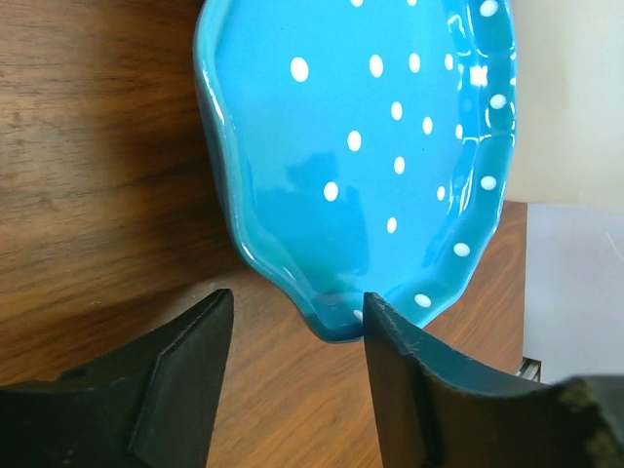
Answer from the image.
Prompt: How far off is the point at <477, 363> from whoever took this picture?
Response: 3.2 inches

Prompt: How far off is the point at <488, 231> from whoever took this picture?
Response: 8.4 inches

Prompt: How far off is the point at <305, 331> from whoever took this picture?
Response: 8.5 inches

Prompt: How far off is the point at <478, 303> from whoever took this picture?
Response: 15.7 inches

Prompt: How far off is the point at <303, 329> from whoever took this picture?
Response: 8.5 inches

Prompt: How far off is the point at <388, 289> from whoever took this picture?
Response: 7.1 inches

